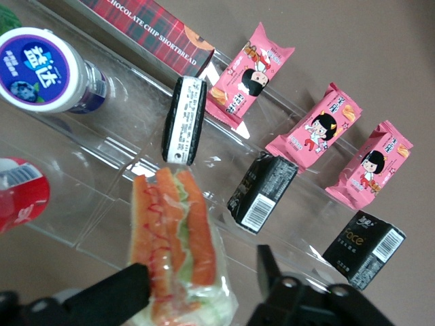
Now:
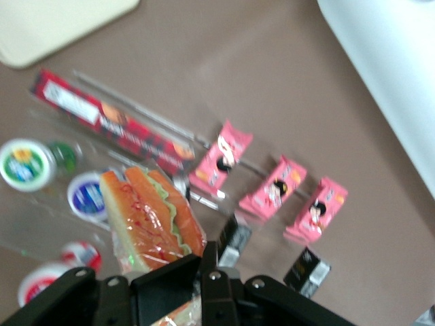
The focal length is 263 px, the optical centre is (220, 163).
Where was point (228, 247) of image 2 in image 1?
[259, 194]
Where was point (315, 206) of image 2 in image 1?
[370, 158]
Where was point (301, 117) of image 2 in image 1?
[352, 45]
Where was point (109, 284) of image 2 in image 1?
on the gripper
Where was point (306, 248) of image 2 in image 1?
[359, 212]
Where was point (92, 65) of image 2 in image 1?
out of view
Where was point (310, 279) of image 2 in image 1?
[373, 253]
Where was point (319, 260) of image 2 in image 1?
[387, 226]
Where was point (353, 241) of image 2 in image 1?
[400, 217]
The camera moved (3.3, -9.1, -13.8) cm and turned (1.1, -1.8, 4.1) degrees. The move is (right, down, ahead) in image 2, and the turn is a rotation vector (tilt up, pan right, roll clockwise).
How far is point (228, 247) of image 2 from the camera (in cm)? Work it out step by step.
In image 1: (259, 194)
Lens distortion: small
Corrected for the turn = (259, 194) rotated by (-1.1, 1.8, -4.1) degrees = (270, 196)
Disparity in y = 196 - 247 = -51 px
Pixels from centre = 196 - 163 = 33 px
Depth = (focal length × move down - pixels from centre × move ahead) / disparity = (263 × (-9.1) - 33 × (-13.8)) / (-51) = (-2393.3 - (-455.4)) / (-51) = -1937.9 / (-51) = 38.0 cm
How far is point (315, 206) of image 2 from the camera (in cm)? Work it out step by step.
In image 1: (370, 158)
Lens distortion: small
Corrected for the turn = (370, 158) rotated by (-1.1, 1.8, -4.1) degrees = (380, 152)
Disparity in x = 380 - 315 = 65 px
Pixels from centre = 380 - 220 = 160 px
Depth = (focal length × move right - pixels from centre × move ahead) / disparity = (263 × 3.3 - 160 × (-13.8)) / 65 = (867.9 - (-2208)) / 65 = 3075.9 / 65 = 47.3 cm
